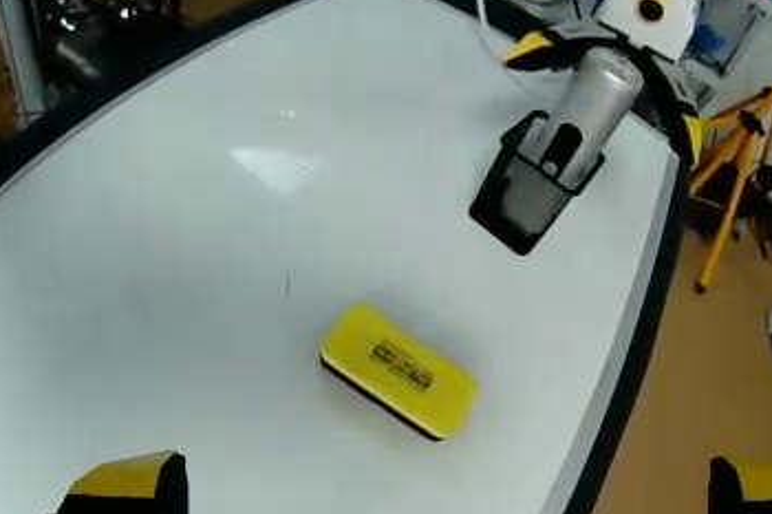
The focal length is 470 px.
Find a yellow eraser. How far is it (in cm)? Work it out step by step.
Position in the image: (424, 389)
Edge pixels: (331, 326), (467, 418)
Size in the image = sqrt((467 - 331)^2 + (418 - 326)^2) = 164 px
Physical size: about 11.2 cm
Distance from the camera = focal length * physical size / size in the image = 470 * 11.2 / 164 = 32.1 cm
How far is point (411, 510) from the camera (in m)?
0.28
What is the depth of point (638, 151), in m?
0.60
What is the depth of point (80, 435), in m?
0.23
